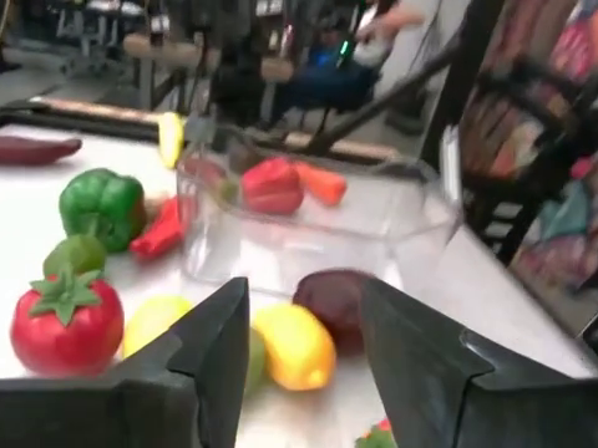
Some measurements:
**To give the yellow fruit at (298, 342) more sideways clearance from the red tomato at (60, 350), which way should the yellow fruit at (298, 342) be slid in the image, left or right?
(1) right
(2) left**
1

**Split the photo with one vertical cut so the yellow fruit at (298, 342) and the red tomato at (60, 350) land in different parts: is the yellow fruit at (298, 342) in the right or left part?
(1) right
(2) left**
1

